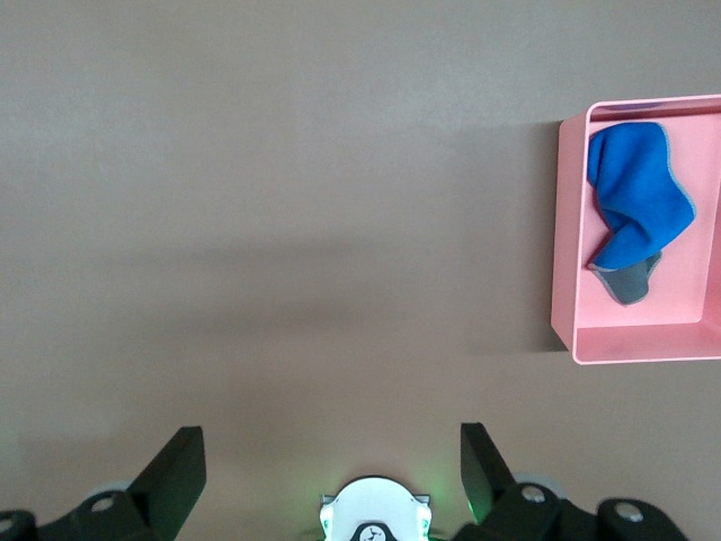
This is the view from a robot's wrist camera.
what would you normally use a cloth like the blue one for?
it's normally used for wiping and cleaning surfaces.
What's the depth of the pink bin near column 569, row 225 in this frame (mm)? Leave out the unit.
563
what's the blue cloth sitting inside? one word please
bin
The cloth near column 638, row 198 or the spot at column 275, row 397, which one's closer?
cloth near column 638, row 198
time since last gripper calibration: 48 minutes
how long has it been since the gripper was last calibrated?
it's been 48 minutes since the last calibration.
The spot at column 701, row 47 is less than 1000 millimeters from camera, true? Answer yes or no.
yes
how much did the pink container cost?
i can't tell its price from the photo.
